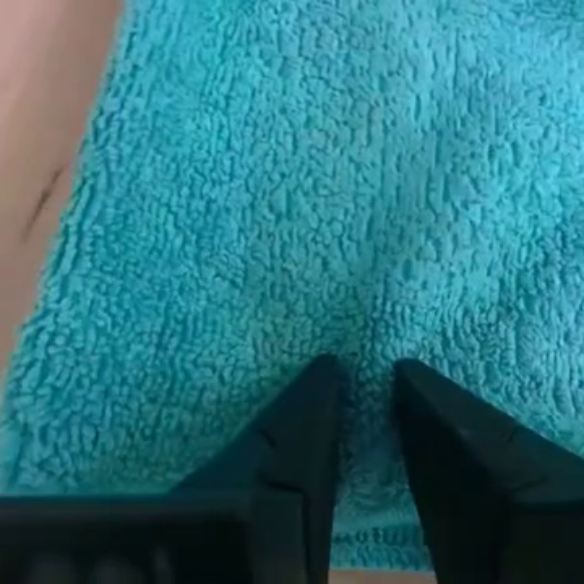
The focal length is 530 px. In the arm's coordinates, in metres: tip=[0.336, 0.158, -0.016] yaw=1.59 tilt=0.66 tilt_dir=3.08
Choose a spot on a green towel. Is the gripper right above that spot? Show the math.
Green towel: at (386, 172)
Spot straight below the gripper: (380, 378)
Error right in the image: about 0.001 m
Error up in the image: about 0.041 m
Image right, in the arm's axes = (cos(yaw), sin(yaw)) = (cos(1.59), sin(1.59)) = (-0.019, 1.000)
Image up, in the arm's axes = (-sin(yaw), cos(yaw)) = (-1.000, -0.019)
Move = error right * image right + error up * image up = 0.001 * (-0.019, 1.000) + 0.041 * (-1.000, -0.019) = (-0.041, 0.000) m
Goal = tip + move = (0.336, 0.158) + (-0.041, 0.000) = (0.295, 0.158) m
Length of the move = sqrt((-0.041)^2 + 0.000^2) = 0.041 m
Lined up (within 0.02 m)? 0.041 >= 0.02, so no
